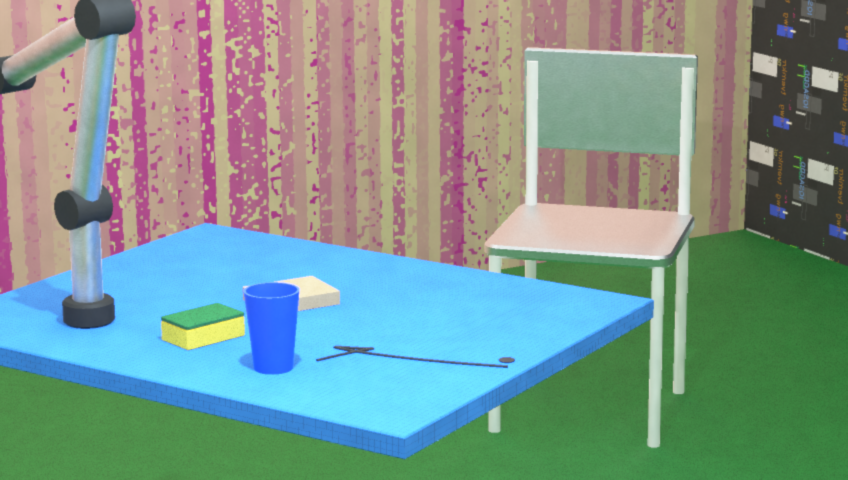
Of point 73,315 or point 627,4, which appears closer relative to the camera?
point 73,315

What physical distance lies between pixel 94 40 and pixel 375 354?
568 mm

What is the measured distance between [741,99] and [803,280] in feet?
2.374

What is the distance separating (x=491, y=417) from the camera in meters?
4.861

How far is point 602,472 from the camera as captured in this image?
4.623m

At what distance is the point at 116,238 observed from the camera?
5560 mm

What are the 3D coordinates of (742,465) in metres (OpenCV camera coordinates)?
(0.720, 0.510, 4.660)

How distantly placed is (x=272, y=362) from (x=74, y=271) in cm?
37.2

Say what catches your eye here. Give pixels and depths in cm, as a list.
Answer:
- cup (272, 325): 268.9 cm

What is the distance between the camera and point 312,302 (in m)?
2.992

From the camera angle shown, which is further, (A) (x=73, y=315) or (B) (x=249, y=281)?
(B) (x=249, y=281)

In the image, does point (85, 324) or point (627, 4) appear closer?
point (85, 324)

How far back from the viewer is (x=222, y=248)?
10.875 feet

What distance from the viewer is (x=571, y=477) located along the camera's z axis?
15.076 ft

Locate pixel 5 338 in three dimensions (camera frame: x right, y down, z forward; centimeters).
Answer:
(-58.3, 13.7, 286.9)

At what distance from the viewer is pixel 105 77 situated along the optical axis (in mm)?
2796

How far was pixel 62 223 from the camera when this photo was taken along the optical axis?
2.887 metres

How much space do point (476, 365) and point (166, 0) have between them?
2944 mm
